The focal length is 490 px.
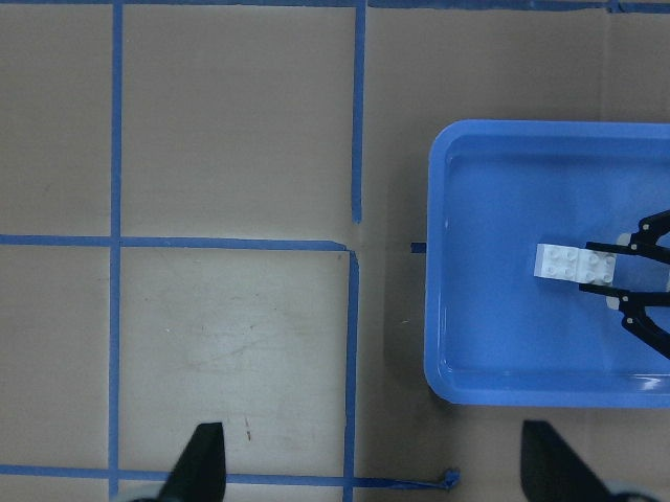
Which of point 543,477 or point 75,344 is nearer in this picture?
point 543,477

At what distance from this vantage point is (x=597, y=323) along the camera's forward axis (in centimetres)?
48.1

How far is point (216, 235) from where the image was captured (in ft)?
1.605

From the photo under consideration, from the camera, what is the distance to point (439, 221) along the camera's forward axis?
1.479 feet

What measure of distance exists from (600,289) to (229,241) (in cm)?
35.6

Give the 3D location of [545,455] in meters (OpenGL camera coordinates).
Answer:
(0.055, -0.053, -0.128)

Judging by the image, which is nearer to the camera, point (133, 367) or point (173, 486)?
point (173, 486)

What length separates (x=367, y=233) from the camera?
1.591ft

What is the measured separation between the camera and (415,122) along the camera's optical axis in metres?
0.480

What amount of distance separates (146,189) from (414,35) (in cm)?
30.8

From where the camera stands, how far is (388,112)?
48.1 cm

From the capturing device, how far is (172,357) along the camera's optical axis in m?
0.494

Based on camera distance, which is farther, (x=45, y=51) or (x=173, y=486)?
(x=45, y=51)

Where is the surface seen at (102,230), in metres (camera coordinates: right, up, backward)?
(-0.238, 0.023, -0.491)

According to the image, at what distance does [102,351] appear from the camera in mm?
495

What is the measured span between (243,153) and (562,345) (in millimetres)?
372

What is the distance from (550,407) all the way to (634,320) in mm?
127

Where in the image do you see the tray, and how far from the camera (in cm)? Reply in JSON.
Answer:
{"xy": [504, 356], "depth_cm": 48.4}

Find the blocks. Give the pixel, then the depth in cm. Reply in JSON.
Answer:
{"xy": [566, 261], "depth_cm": 45.9}
